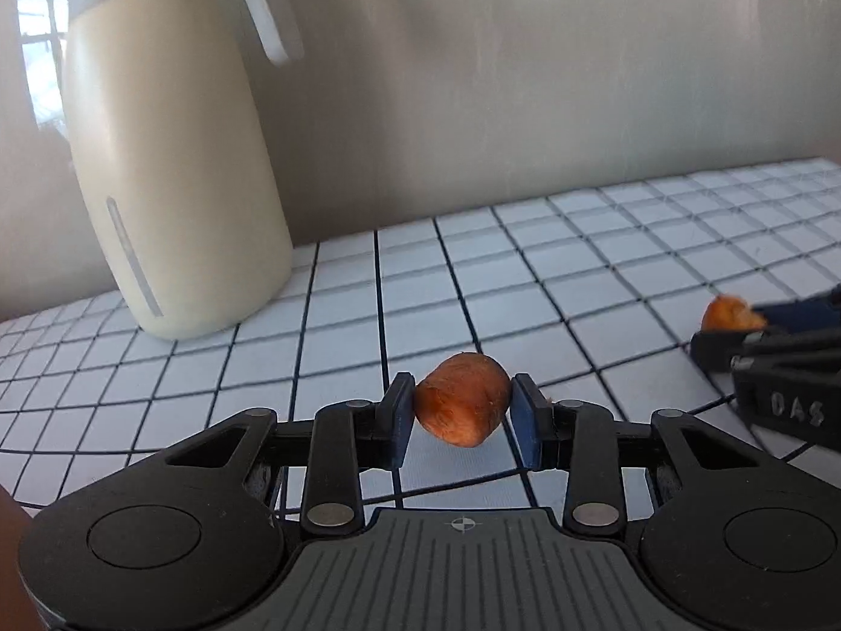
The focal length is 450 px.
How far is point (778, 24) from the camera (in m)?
0.355
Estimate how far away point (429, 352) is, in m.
0.224
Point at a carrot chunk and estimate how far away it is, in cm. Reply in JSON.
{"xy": [463, 407], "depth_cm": 13.1}
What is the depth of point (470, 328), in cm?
23.7
